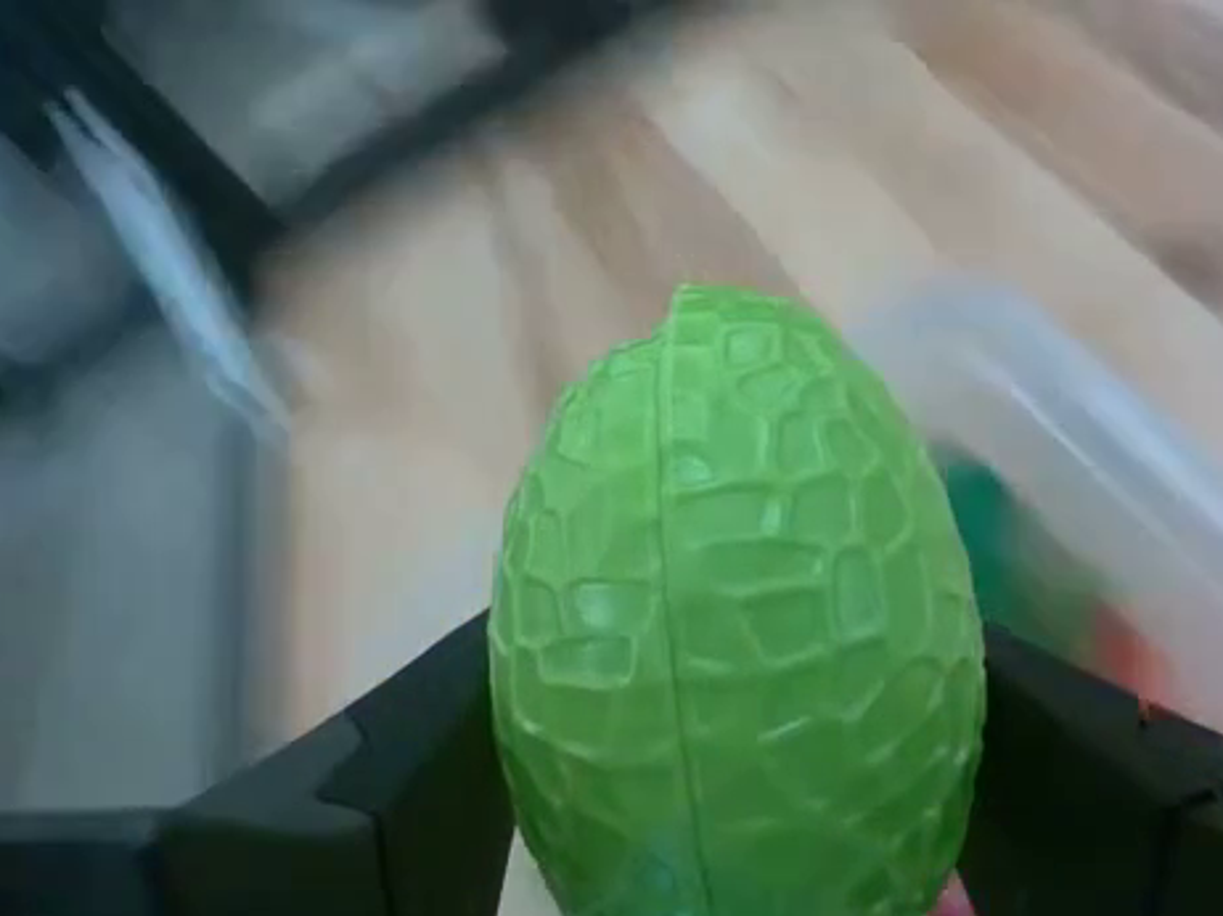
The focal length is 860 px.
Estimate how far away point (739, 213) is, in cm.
34.9
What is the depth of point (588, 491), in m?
0.073
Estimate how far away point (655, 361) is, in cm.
7.9
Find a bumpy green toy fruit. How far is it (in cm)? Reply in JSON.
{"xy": [739, 639], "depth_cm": 6.7}
